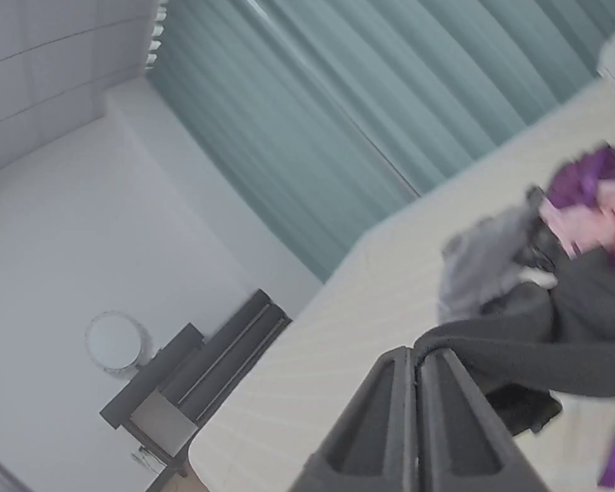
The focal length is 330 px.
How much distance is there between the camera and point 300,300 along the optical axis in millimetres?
3196

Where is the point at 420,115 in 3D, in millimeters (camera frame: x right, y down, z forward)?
(591, -700, 1598)

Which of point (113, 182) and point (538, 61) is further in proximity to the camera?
point (113, 182)

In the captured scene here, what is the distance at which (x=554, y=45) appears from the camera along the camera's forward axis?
95.3cm

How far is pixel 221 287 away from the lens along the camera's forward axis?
323.5cm

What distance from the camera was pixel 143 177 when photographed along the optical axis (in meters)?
3.218

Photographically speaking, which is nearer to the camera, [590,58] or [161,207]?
[590,58]

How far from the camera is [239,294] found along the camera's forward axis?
3280 mm

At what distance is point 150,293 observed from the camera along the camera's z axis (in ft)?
9.724

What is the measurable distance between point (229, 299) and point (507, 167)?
2.812 metres

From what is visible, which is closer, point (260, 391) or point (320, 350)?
point (320, 350)

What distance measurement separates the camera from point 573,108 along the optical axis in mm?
762

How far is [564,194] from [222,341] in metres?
2.793

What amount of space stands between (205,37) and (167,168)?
1.222 meters

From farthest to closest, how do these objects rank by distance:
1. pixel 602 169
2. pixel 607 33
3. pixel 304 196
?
pixel 304 196 → pixel 607 33 → pixel 602 169

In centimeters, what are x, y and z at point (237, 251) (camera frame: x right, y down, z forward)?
(-63.4, 5.4, 307.8)

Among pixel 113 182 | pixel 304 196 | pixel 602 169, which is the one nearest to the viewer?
pixel 602 169

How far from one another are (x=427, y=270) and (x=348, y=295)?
0.468 meters

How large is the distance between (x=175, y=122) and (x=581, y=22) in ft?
11.102

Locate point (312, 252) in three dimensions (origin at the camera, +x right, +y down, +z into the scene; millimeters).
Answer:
(42, 60, 3101)

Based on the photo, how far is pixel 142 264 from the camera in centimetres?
300.4

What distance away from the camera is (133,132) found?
2911 mm

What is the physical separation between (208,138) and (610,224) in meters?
3.180
